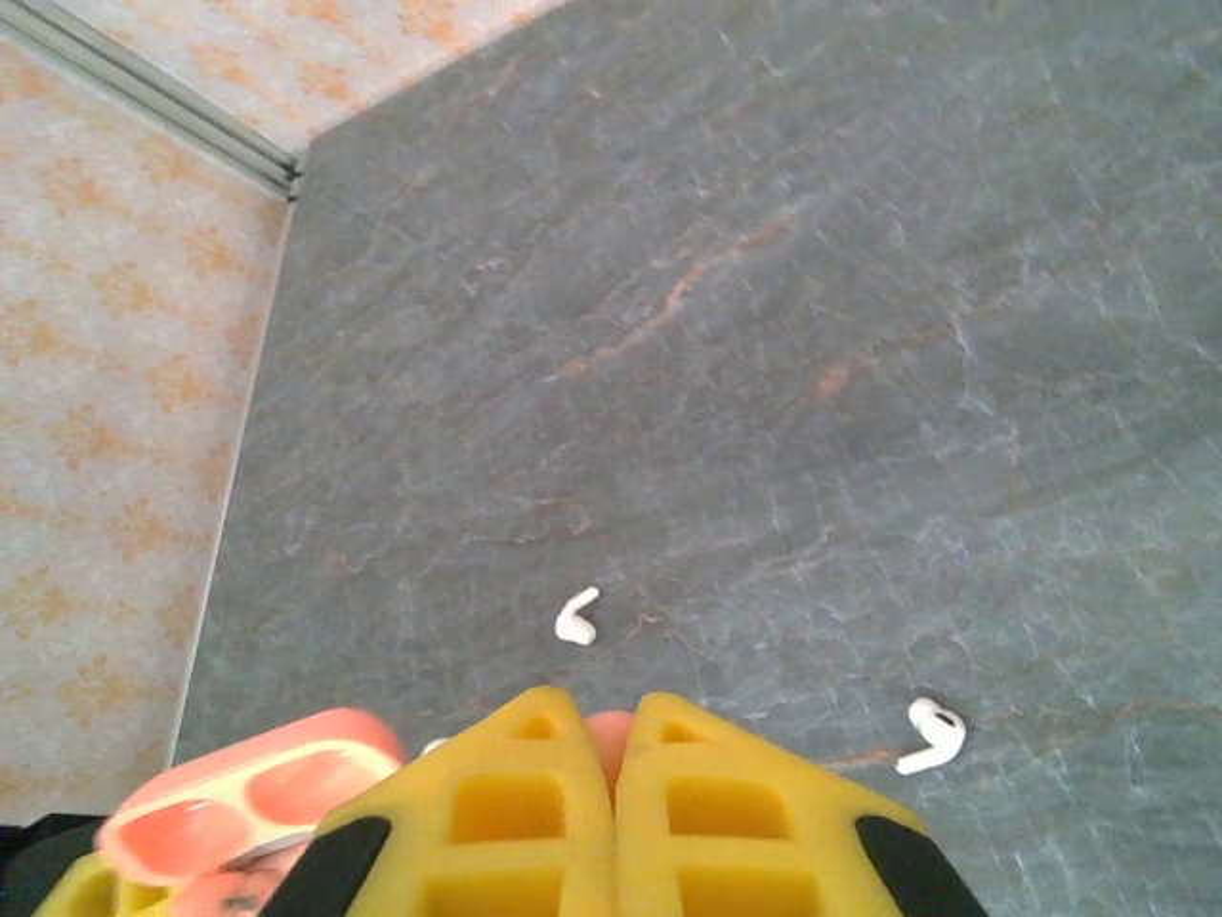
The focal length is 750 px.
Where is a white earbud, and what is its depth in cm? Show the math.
Pixel: (940, 726)
Opposite edges: (926, 769), (940, 708)
Size in the image = sqrt((940 - 926)^2 + (769 - 708)^2) = 63 px
Physical size ≈ 2.5 cm
Depth = focal length * physical size / size in the image = 750 * 2.5 / 63 = 29.8 cm
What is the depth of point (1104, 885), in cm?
25.5
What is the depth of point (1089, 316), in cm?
30.4
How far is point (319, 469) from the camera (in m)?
0.590
